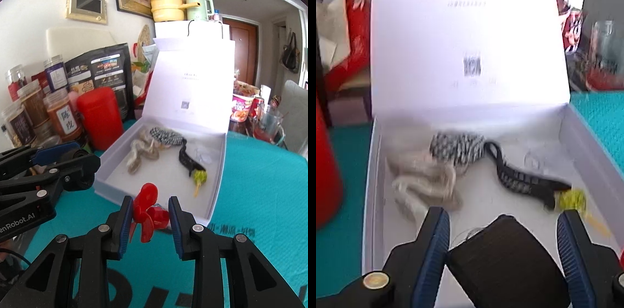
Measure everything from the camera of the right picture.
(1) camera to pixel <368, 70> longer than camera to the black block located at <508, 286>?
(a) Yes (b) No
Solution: (a)
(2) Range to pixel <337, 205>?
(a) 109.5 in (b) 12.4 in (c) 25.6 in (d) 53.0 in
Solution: (b)
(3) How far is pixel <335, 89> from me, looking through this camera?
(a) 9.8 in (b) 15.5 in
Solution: (b)
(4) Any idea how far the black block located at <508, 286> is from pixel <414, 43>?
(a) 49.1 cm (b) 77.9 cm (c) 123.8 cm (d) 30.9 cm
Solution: (d)
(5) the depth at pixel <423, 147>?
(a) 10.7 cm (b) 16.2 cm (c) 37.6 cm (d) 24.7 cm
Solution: (c)
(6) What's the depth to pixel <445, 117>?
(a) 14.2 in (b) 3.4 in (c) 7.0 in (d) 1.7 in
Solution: (a)
